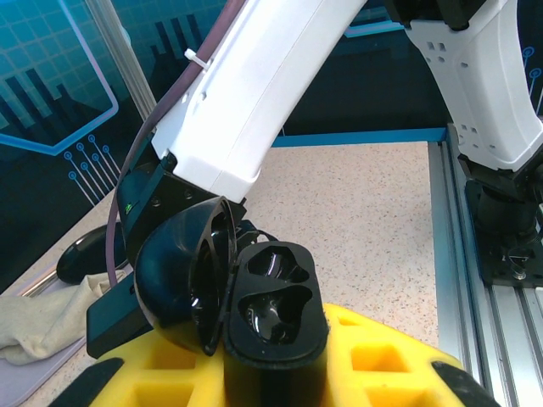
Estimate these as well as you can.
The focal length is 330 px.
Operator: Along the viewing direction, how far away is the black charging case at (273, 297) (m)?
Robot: 0.072 m
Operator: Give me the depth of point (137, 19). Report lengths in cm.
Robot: 75.3 cm
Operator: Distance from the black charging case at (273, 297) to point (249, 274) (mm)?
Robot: 9 mm
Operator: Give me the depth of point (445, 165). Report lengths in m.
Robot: 0.595 m
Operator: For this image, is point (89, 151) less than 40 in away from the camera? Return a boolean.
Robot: true
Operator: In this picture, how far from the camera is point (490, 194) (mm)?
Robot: 407 mm
